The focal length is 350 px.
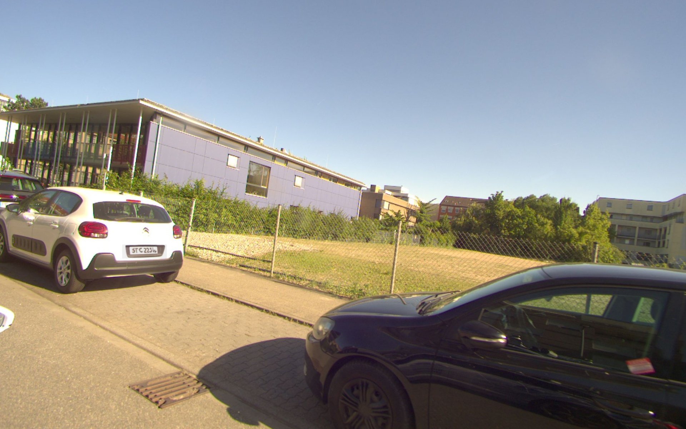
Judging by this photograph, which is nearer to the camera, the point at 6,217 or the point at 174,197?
the point at 6,217

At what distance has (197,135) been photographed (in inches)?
1084

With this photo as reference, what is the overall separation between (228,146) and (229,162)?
8.38ft

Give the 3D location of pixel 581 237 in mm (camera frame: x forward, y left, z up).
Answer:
(51217, -34373, -1922)

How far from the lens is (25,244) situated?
5615 millimetres

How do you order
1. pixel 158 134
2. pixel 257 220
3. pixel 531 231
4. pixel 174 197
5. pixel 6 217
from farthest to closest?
pixel 531 231 → pixel 158 134 → pixel 257 220 → pixel 174 197 → pixel 6 217

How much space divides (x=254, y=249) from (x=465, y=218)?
54353 mm

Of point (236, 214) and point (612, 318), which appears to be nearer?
point (612, 318)

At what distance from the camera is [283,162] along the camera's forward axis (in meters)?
34.6

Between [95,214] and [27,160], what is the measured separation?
1586 inches

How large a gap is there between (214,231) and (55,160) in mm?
21422

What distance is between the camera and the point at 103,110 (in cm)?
2462

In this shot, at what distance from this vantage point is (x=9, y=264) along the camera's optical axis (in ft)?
21.0

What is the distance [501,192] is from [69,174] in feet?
190

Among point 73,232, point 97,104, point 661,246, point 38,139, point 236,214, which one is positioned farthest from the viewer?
point 661,246

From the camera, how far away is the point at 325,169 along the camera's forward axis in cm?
4015

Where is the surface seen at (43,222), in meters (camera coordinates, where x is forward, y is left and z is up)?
(5.49, 4.69, 0.03)

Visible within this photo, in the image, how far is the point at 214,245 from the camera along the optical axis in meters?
11.5

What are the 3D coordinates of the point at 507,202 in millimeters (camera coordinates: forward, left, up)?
(54784, -25393, 3300)

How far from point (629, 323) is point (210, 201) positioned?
15.8 meters

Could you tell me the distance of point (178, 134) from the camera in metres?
24.6

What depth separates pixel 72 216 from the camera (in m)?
5.22

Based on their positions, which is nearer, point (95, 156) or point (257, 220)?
point (257, 220)
